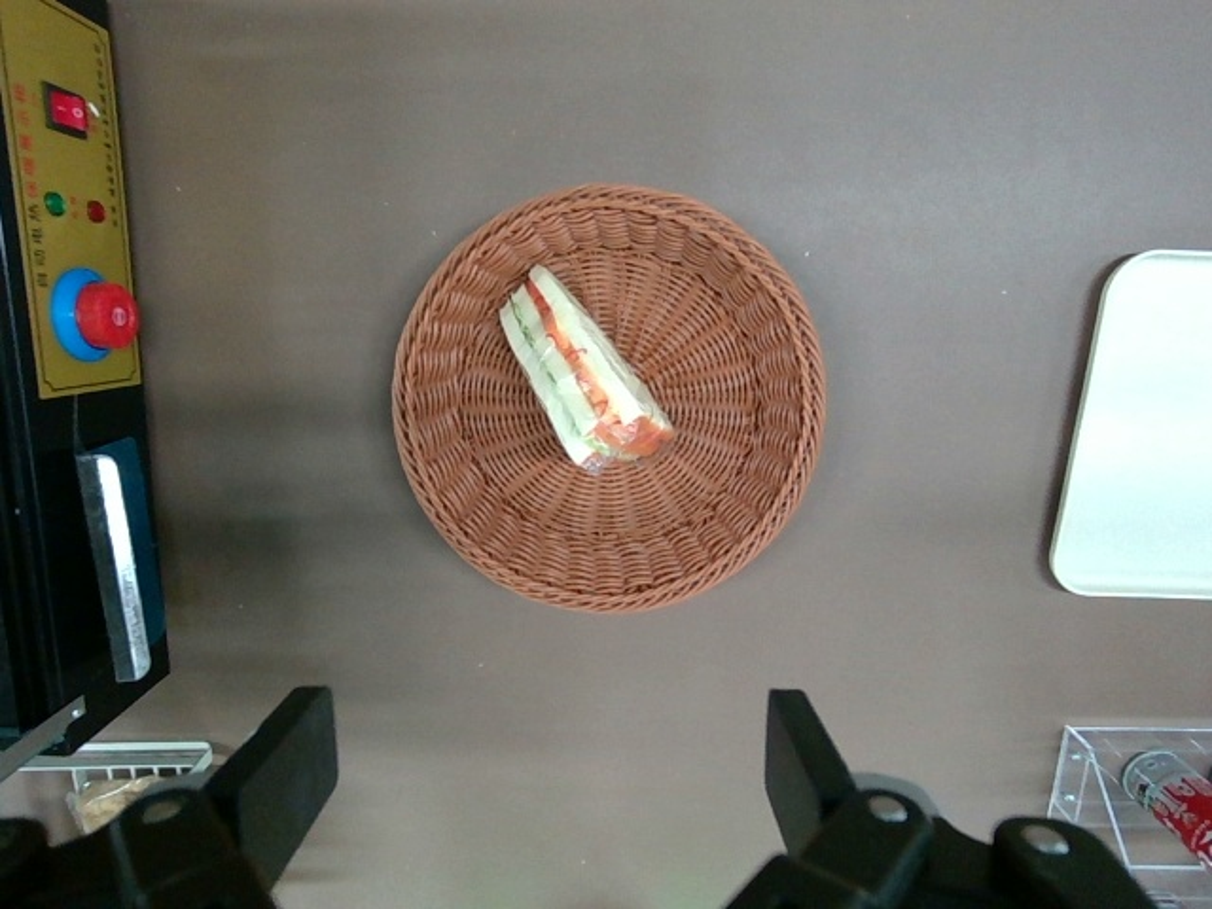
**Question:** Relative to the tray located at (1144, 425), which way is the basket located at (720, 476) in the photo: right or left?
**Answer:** Left.

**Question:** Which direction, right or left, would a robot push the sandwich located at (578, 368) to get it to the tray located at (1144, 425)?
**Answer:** Right.

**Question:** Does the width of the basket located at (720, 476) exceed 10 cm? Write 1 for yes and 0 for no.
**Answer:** 1

